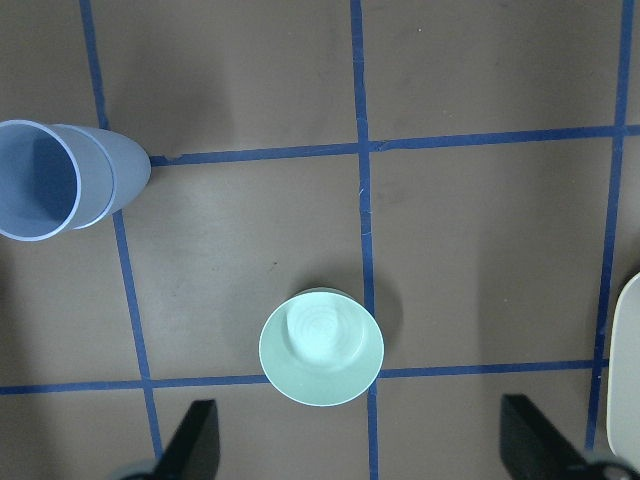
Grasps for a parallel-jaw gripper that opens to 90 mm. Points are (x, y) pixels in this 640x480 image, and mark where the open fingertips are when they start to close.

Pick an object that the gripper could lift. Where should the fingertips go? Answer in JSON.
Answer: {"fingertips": [[252, 331], [287, 334]]}

